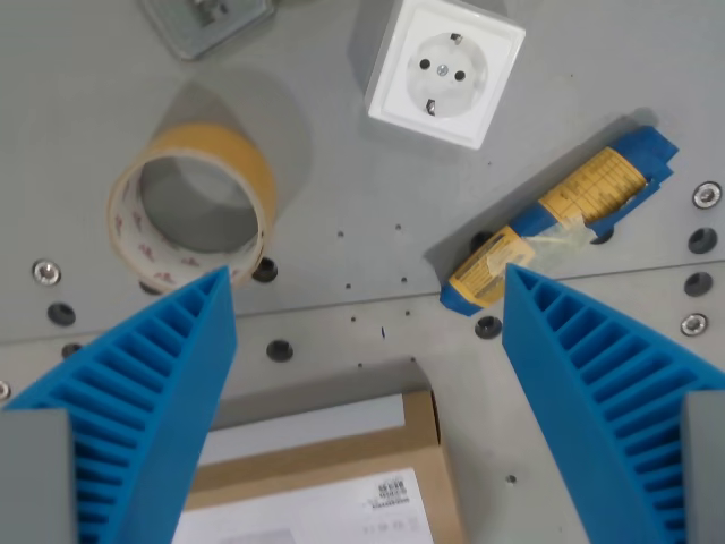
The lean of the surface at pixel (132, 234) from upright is 1°.
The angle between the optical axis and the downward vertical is 26°.
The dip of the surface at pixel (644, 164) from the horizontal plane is 40°.
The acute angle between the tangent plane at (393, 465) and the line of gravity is 83°.
